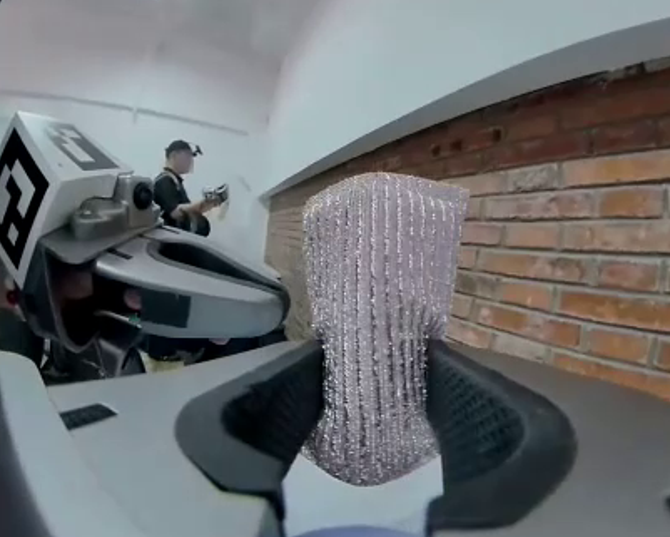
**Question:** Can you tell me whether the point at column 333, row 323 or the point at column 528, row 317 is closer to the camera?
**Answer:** The point at column 333, row 323.

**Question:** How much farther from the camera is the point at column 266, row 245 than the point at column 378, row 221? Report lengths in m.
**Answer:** 2.310 m.

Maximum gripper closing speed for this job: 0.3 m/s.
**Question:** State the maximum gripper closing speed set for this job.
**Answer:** 0.3 m/s

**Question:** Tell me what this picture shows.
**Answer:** A gripper holds a ribbed, sparkly silvery-pink pad above a grey surface, with a brick wall on the right and another gripper device and a person in a dark cap on the left.

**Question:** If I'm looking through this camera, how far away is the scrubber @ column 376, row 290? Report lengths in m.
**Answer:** 0.098 m.

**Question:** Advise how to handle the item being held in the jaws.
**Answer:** Keep a gentle but firm grip on its middle, since it looks soft and squeezes inward easily.

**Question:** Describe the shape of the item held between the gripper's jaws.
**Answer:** It is a soft, roughly rectangular pad that is pinched narrower in the middle, with a rounded lower end.

